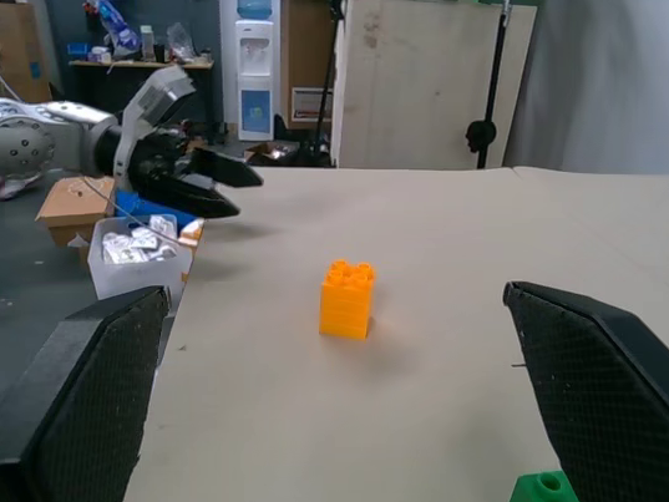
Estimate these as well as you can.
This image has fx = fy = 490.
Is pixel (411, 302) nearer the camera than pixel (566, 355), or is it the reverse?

pixel (566, 355)

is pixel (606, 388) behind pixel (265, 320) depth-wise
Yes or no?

no

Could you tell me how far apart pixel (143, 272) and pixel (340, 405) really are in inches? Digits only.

46.8

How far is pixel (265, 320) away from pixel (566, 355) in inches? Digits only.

10.5

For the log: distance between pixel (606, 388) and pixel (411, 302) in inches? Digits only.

11.5

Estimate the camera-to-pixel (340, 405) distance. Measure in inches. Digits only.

10.5

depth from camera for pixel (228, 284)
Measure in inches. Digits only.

14.6

